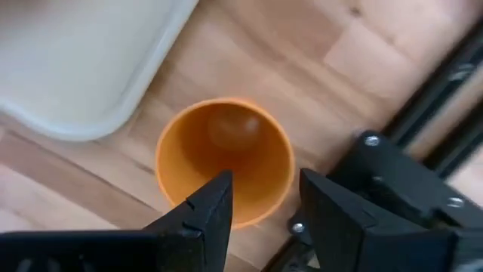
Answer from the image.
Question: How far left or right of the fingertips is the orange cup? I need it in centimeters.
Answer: That's 3.2 centimeters left.

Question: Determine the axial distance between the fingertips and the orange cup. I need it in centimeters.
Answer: Estimated 12.8 centimeters.

